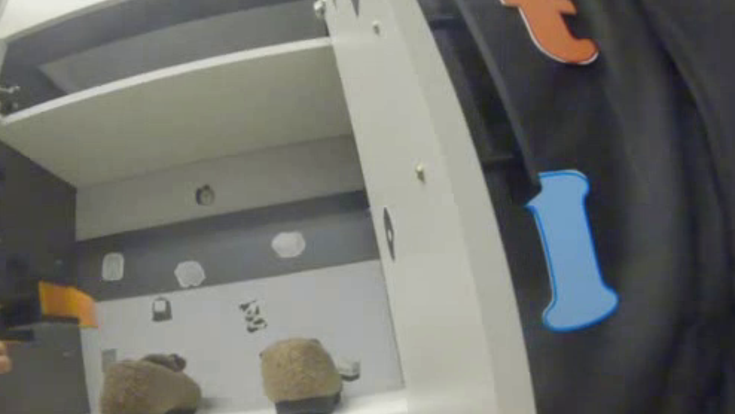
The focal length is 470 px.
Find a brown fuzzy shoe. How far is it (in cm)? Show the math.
Position in the image: (298, 365)
Edges: (264, 382), (339, 374)
Apparent size = sqrt((339 - 264)**2 + (382 - 374)**2) = 75 px
Real size ~ 7.1 cm
Distance from the camera = focal length * real size / apparent size = 470 * 7.1 / 75 = 44.5 cm
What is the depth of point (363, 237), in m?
0.701
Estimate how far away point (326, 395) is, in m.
0.421
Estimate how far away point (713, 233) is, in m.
0.718
